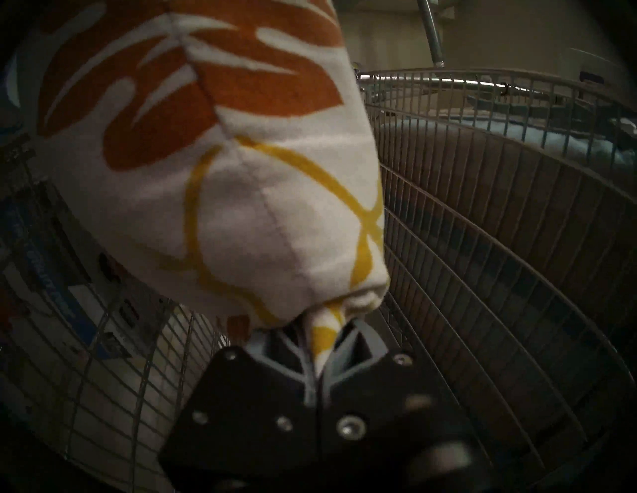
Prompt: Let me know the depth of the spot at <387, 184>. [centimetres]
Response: 43.6

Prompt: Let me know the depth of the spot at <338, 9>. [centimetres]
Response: 189.1

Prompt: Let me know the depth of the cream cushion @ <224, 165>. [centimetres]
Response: 6.2

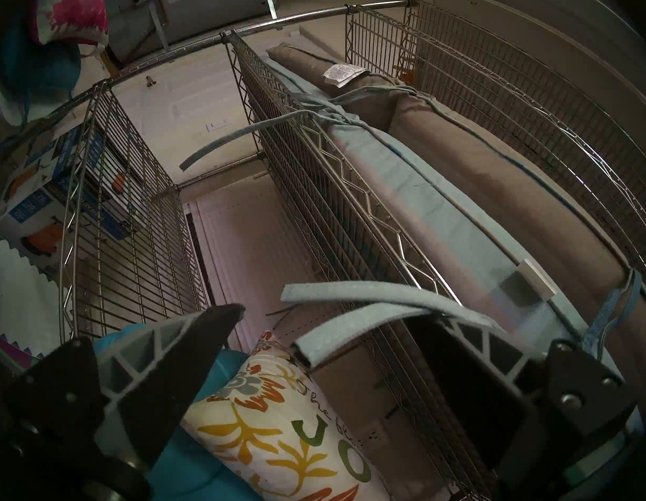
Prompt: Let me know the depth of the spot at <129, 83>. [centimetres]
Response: 155.2

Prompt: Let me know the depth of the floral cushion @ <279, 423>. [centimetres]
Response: 22.3

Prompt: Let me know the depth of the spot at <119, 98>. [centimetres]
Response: 146.6

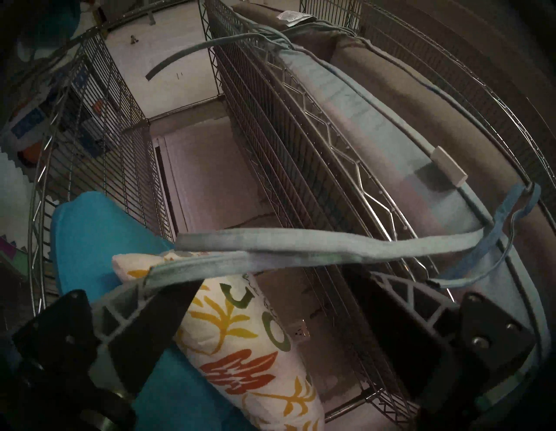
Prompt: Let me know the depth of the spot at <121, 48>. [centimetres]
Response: 135.3

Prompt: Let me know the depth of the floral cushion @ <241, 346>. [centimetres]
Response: 19.2

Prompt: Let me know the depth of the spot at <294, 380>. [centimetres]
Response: 20.5

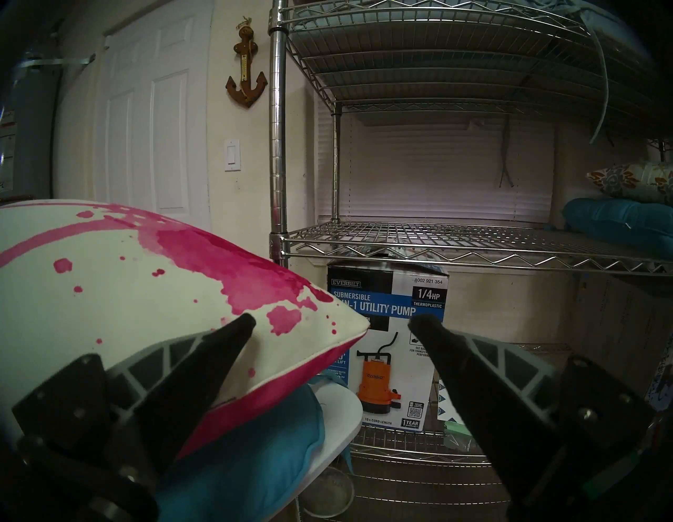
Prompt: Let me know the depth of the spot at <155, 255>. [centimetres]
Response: 12.5

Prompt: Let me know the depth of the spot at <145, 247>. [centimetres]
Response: 12.6

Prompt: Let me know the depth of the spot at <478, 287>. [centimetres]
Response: 84.5

